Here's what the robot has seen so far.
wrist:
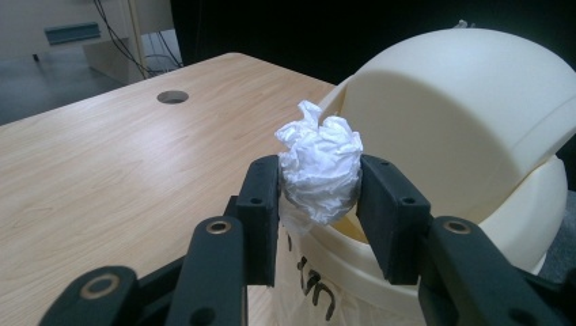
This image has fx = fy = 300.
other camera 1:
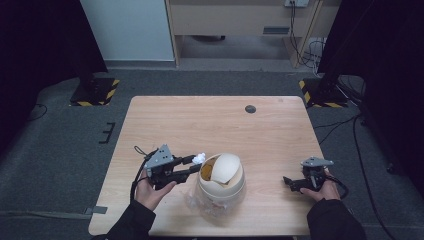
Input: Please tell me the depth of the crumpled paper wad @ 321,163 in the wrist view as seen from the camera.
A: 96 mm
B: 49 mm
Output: A
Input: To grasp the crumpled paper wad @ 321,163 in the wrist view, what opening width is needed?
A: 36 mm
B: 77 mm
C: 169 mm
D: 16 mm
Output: A
